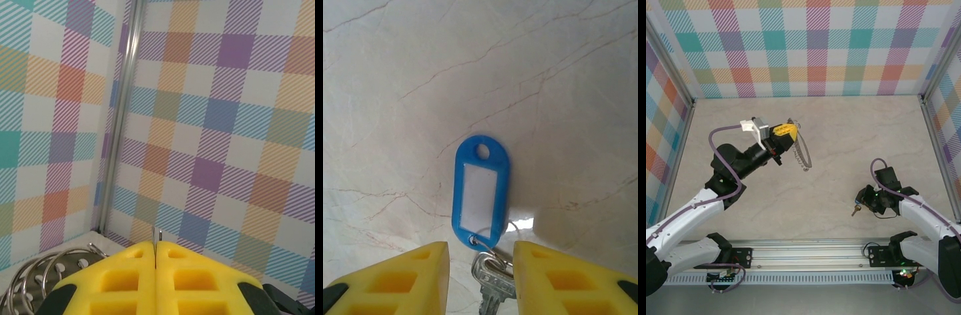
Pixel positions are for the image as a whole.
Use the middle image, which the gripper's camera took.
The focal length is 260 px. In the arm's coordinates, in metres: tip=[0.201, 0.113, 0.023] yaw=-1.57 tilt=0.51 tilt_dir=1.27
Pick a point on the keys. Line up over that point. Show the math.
Keys: at (480, 193)
Spot straight below the gripper: (496, 234)
Offset right in the picture ≈ -0.007 m
Offset up in the picture ≈ 0.016 m
Picture right, in the arm's axes = (cos(yaw), sin(yaw)) = (cos(-1.57), sin(-1.57)) = (0.001, -1.000)
Picture up, in the arm's axes = (-sin(yaw), cos(yaw)) = (1.000, 0.001)
Move = offset right × picture right + offset up × picture up = -0.007 × (0.001, -1.000) + 0.016 × (1.000, 0.001) = (0.016, 0.007) m
New position = tip + move = (0.201, 0.113) + (0.016, 0.007) = (0.217, 0.120) m
Distance to move = √(0.016² + 0.007²) = 0.017 m
Lined up already (within 0.02 m)? 0.017 < 0.02, so yes
